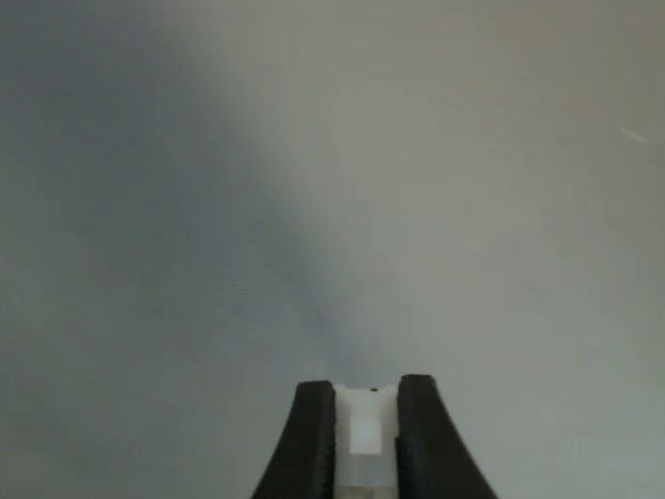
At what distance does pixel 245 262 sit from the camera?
0.22 m

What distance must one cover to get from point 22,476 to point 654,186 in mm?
248

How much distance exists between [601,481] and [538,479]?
2.6cm

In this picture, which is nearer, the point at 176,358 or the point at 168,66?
the point at 168,66

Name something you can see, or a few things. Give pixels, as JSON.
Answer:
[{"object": "white terminal", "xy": [366, 435]}]

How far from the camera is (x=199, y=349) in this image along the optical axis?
0.23 meters

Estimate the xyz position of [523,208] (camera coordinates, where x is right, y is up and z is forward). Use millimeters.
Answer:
(65, 14, 222)

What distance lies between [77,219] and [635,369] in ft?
0.68

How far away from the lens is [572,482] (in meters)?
0.26

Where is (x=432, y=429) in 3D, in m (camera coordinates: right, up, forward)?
(0.022, -0.040, 0.146)

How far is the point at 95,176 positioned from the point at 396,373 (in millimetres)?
124

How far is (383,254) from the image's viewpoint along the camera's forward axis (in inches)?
8.81

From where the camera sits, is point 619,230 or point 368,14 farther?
point 619,230

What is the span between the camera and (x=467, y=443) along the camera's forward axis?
0.25 meters

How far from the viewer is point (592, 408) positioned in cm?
25.0

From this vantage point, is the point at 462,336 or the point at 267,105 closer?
the point at 267,105

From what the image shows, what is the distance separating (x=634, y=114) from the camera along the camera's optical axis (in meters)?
0.21

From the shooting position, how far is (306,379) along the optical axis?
238 millimetres
